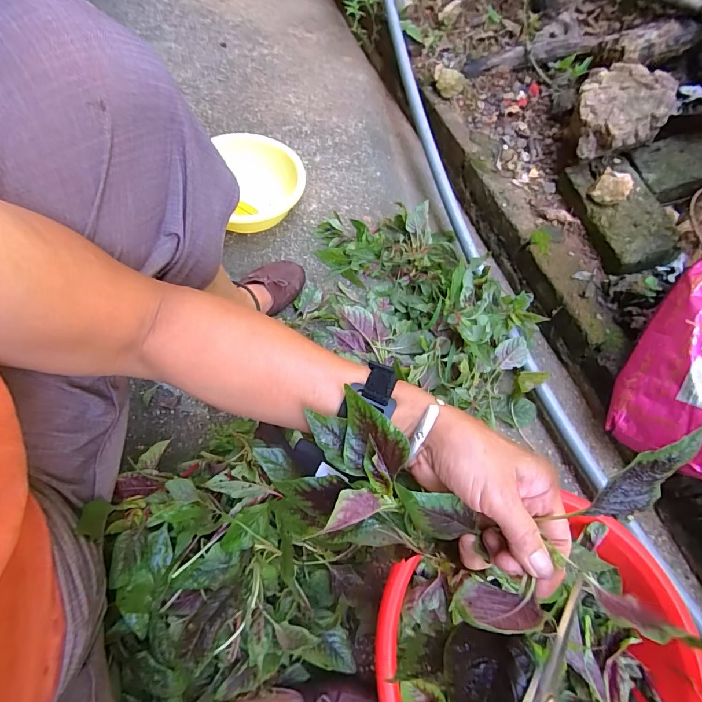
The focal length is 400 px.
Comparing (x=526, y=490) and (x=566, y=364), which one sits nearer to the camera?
(x=526, y=490)

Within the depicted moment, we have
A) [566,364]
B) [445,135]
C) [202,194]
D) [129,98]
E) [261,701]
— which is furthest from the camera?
[445,135]

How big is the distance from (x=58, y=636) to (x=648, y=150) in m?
1.05

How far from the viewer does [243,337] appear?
0.943ft

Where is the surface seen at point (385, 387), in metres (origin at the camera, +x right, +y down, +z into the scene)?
(0.024, 0.027, 0.286)

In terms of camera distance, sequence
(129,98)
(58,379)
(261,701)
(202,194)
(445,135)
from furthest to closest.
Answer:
(445,135), (261,701), (202,194), (58,379), (129,98)

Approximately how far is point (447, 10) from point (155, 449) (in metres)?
1.18

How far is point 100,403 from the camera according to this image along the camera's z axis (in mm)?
343

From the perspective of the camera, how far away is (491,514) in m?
0.25

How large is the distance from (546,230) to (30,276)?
2.548ft

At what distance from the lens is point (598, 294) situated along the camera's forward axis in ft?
2.27

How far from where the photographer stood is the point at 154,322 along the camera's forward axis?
0.28 m

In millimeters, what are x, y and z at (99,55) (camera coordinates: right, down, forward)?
(-144, -169, 238)

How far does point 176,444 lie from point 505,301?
23.00 inches

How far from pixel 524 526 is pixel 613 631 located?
36.8cm

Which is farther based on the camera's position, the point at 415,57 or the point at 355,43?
the point at 355,43

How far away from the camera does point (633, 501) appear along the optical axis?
0.24m

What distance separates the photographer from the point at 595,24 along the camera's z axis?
0.91m

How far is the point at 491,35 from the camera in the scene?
942 mm

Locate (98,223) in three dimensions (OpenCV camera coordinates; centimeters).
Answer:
(-17.1, -8.5, 27.6)

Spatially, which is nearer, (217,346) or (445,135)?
(217,346)

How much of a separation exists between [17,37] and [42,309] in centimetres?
14.6

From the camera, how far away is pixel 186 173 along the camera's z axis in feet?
1.08
